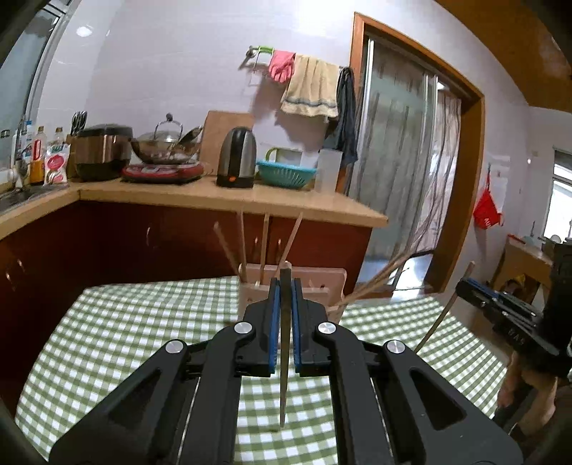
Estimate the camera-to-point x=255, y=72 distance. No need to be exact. 98 cm.
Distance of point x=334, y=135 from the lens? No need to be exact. 108 cm.
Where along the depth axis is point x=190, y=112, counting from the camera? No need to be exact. 99 cm.
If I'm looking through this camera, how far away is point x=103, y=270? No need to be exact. 63 cm.
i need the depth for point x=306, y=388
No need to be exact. 29 cm.
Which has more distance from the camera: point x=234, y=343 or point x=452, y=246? Point x=452, y=246.
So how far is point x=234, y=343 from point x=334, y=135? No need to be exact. 118 cm.
